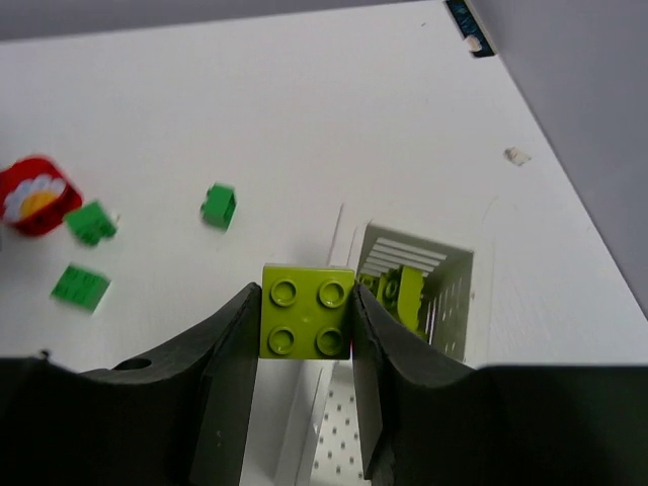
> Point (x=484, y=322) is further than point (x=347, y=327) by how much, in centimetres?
10.6 centimeters
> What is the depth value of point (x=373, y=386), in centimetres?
8.0 centimeters
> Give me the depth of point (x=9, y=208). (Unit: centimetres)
34.2 centimeters
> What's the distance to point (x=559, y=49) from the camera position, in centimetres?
43.8 centimeters
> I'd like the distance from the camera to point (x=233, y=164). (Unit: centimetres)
41.9 centimeters
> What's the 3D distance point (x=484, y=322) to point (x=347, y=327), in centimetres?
14.1 centimeters
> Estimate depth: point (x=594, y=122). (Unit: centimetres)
41.6 centimeters
